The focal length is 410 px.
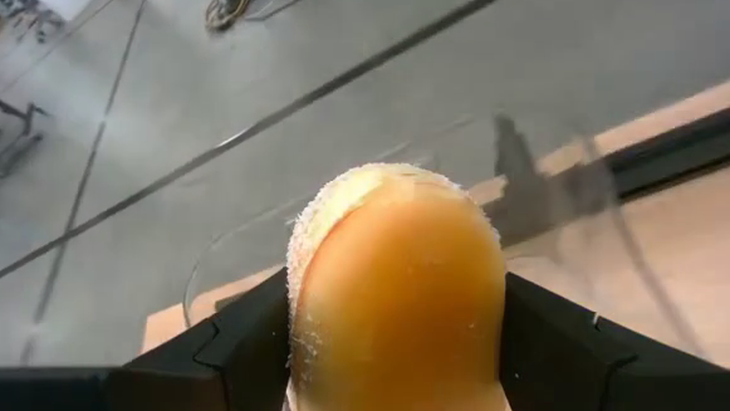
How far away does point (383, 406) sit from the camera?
81mm

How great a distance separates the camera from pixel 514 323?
85 millimetres

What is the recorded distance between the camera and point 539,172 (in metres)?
0.227

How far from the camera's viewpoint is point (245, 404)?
66mm

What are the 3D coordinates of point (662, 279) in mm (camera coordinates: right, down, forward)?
(137, 34, 188)

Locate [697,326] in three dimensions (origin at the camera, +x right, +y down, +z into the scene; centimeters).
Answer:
(14.2, 5.2, 17.5)

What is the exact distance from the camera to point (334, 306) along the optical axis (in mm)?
78

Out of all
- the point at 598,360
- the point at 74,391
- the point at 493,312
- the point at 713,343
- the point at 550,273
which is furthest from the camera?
the point at 550,273

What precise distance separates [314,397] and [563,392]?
0.047 m

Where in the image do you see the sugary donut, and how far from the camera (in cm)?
[393, 293], 7.7 cm

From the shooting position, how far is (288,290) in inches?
3.49

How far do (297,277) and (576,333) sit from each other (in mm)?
53

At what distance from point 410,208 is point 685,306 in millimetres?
173

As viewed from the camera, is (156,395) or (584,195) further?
(584,195)

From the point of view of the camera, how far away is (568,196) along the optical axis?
0.716 feet

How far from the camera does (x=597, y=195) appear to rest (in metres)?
0.214

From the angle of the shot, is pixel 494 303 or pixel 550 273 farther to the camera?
pixel 550 273

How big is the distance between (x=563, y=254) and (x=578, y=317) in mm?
154
